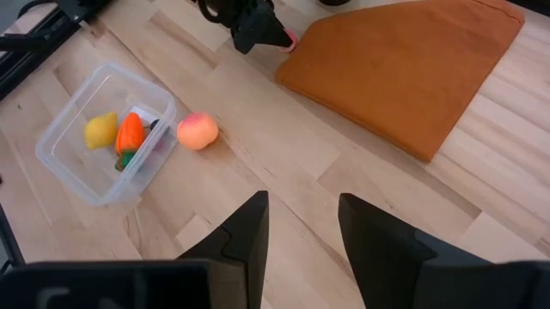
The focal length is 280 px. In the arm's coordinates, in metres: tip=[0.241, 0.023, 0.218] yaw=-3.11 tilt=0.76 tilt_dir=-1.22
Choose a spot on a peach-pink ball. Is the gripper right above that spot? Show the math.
Peach-pink ball: at (198, 127)
Going straight down, the gripper lands at: (343, 241)
Error right in the image ≈ -0.169 m
Error up in the image ≈ 0.142 m
Image right, in the arm's axes = (cos(yaw), sin(yaw)) = (cos(-3.11), sin(-3.11)) = (-1.000, -0.032)
Image up, in the arm's axes = (-sin(yaw), cos(yaw)) = (0.032, -1.000)
Move = error right × image right + error up × image up = -0.169 × (-1.000, -0.032) + 0.142 × (0.032, -1.000) = (0.174, -0.137) m
Target = tip + move = (0.241, 0.023) + (0.174, -0.137) = (0.415, -0.114) m
Length of the move = √(0.174² + (-0.137)²) = 0.221 m
Lined up (within 0.02 m)? 0.221 ≥ 0.02, so no
